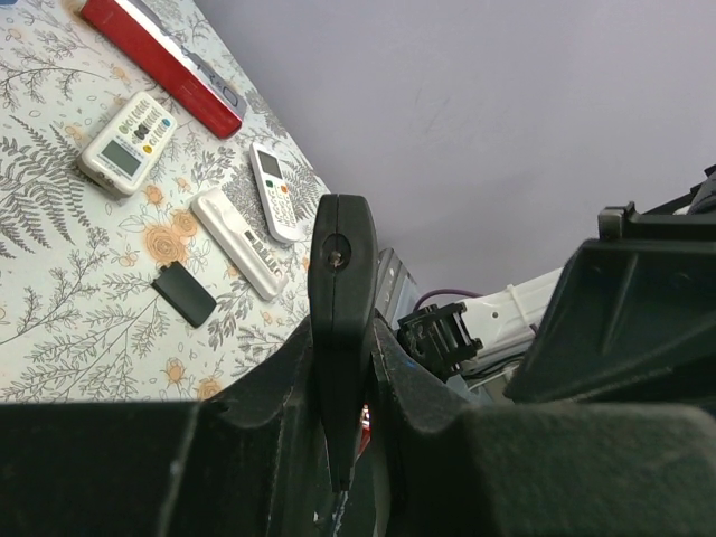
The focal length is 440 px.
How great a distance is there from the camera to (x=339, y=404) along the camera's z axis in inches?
3.85

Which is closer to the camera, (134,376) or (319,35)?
(134,376)

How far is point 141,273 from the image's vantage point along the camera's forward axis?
368mm

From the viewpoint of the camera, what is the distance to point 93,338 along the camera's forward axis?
31.2 centimetres

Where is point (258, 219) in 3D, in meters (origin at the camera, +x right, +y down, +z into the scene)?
(-0.110, -0.065, 0.537)

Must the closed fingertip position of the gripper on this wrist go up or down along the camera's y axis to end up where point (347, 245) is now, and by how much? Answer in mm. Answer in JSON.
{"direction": "up", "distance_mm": 23}

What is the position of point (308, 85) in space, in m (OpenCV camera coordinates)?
(-0.067, -0.304, 0.711)

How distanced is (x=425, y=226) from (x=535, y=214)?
18.4 cm

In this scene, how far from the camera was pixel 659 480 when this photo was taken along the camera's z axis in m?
0.03

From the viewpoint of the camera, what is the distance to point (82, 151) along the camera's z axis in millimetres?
372

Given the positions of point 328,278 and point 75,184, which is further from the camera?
point 75,184

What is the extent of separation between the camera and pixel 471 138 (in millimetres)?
695

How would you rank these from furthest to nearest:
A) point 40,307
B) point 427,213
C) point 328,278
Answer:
point 427,213
point 40,307
point 328,278

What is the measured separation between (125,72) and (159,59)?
0.04m

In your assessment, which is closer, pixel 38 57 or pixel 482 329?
pixel 38 57

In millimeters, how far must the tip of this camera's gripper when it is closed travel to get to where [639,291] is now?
115

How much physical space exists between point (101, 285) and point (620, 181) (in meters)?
0.71

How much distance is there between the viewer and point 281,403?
7.6cm

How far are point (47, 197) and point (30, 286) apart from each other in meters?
0.08

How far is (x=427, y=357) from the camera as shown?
1.689 feet

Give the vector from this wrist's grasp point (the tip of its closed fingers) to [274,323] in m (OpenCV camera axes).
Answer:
(-0.080, 0.038, 0.329)

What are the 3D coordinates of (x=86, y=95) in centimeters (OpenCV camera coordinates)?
(-24.4, -16.4, 40.3)

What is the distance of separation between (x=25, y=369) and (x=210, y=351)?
14.6 centimetres

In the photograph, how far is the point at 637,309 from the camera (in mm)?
161

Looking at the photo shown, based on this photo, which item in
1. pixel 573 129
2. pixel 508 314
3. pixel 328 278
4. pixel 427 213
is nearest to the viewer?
pixel 328 278

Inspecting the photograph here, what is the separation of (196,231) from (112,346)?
6.20 inches

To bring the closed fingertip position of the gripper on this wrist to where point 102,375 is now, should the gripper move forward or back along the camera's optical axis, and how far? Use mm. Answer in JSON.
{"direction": "forward", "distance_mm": 156}
